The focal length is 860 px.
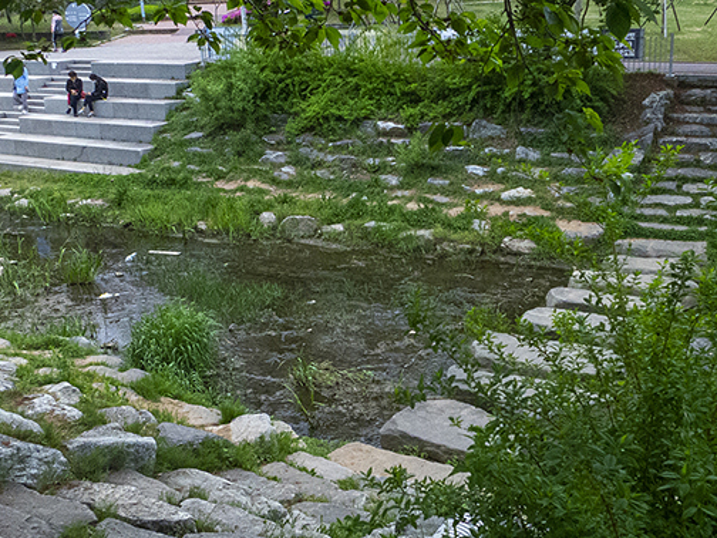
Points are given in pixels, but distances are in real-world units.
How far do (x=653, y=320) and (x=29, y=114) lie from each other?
17.8 m

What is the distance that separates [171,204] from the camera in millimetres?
12578

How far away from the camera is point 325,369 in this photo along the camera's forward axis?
7.61 m

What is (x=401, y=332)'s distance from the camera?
827 centimetres

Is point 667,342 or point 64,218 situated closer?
point 667,342

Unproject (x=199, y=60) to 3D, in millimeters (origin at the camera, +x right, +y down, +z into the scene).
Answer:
(-3244, -4288, 17843)

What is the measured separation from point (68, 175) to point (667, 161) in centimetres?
1333

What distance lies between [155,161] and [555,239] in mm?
13030

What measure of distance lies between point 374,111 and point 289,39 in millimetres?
9661

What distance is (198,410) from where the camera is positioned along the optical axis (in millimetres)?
6453

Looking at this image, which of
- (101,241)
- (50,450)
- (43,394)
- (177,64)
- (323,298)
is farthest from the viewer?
(177,64)

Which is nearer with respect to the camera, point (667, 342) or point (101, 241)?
point (667, 342)

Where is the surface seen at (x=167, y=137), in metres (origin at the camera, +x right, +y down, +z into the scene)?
(-3.39, -2.34, 15.47)

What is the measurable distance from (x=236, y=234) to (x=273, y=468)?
6615 mm

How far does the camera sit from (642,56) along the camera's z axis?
48.9 ft

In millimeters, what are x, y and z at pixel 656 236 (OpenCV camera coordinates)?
(3505, -376, 9881)

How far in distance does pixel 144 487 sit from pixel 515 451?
122 inches

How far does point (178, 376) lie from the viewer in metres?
7.31

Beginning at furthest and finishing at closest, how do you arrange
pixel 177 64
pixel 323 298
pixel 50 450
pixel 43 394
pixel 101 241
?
pixel 177 64 → pixel 101 241 → pixel 323 298 → pixel 43 394 → pixel 50 450

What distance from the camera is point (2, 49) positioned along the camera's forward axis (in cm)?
2709

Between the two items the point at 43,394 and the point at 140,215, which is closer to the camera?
the point at 43,394

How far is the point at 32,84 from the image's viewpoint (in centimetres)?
1925

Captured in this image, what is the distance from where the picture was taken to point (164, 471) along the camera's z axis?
533cm
